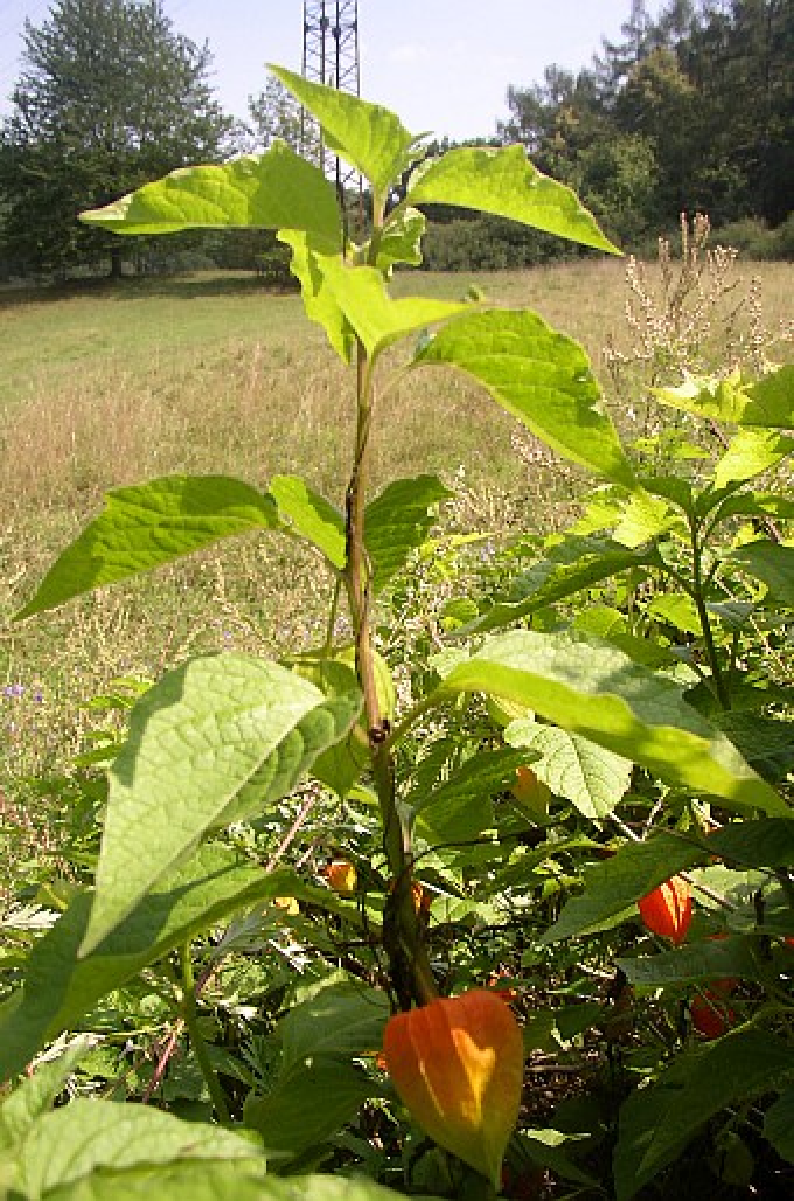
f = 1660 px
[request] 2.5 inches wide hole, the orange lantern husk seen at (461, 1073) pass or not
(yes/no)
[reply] Yes
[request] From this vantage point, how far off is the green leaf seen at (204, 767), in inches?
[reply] 15.9 inches
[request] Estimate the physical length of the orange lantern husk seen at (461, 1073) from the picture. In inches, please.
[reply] 2.0 inches
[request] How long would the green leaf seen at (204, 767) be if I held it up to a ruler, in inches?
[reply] 3.4 inches
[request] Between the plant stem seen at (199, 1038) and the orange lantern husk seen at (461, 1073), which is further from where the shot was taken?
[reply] The plant stem
